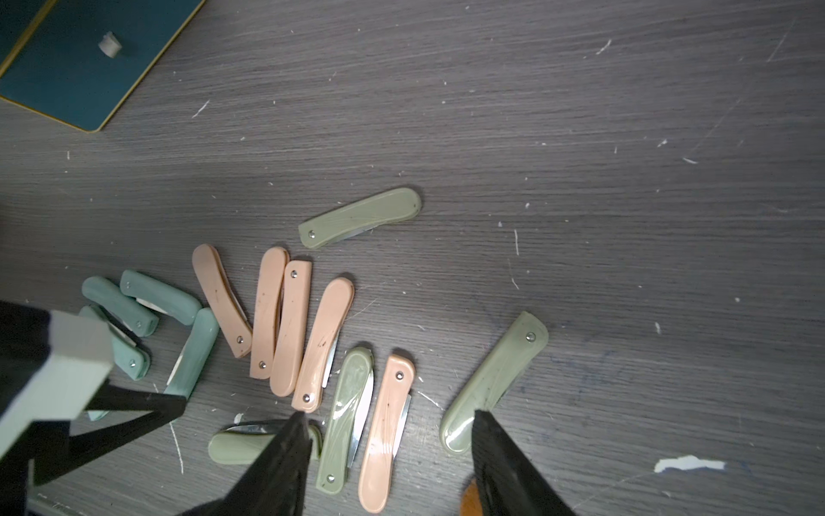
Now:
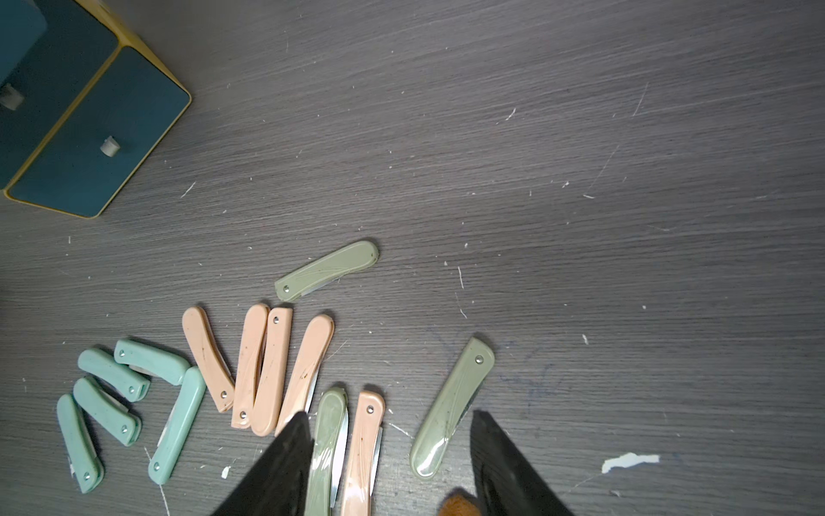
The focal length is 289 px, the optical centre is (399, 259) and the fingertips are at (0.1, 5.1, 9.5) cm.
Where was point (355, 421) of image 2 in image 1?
[382, 385]
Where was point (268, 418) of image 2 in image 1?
[287, 377]
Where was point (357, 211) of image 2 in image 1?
[399, 152]
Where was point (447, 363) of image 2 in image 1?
[490, 336]
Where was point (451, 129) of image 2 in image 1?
[525, 60]
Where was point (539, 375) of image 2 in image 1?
[596, 361]
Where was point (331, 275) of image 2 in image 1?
[363, 225]
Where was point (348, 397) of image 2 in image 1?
[375, 360]
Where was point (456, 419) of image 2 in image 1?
[497, 397]
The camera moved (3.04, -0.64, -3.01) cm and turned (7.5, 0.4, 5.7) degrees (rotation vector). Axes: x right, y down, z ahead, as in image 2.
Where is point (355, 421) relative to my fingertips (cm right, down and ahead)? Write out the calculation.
Same point in image 1: (382, 385)
Lens distortion: small
With the camera's turn undone = (382, 385) rotated by (-7.5, -0.4, -5.7) degrees = (394, 434)
Parallax in x = 394 − 355 = 39 px
Pixels from centre = 394 − 399 = -5 px
Depth = (focal length × move right − pixels from centre × move ahead) / parallax = (289 × 3.04 − (-5) × (-3.01)) / 39 = (878.56 − 15.05) / 39 = 863.51 / 39 = 22.1 cm
Right of the camera ≈ -3.3 cm
Down from the camera ≈ 11.5 cm
Offset = (right, down, depth) − fingertips = (-3.3, 11.5, 22.1) − (0.1, 5.1, 9.5) = (-3.4, 6.4, 12.6) cm
Is that point where the fingertips would close? no
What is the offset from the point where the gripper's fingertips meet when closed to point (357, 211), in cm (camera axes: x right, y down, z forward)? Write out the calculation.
Same point in image 1: (399, 152)
Lens distortion: small
With the camera's turn undone = (399, 152) rotated by (-7.5, -0.4, -5.7) degrees = (389, 194)
Parallax in x = 389 − 357 = 32 px
Pixels from centre = 389 − 399 = -10 px
Depth = (focal length × move right − pixels from centre × move ahead) / parallax = (289 × 3.04 − (-10) × (-3.01)) / 32 = (878.56 − 30.1) / 32 = 848.46 / 32 = 26.5 cm
Right of the camera ≈ -3.8 cm
Down from the camera ≈ -4.1 cm
Offset = (right, down, depth) − fingertips = (-3.8, -4.1, 26.5) − (0.1, 5.1, 9.5) = (-3.9, -9.2, 17.0) cm
Is that point where the fingertips would close? no
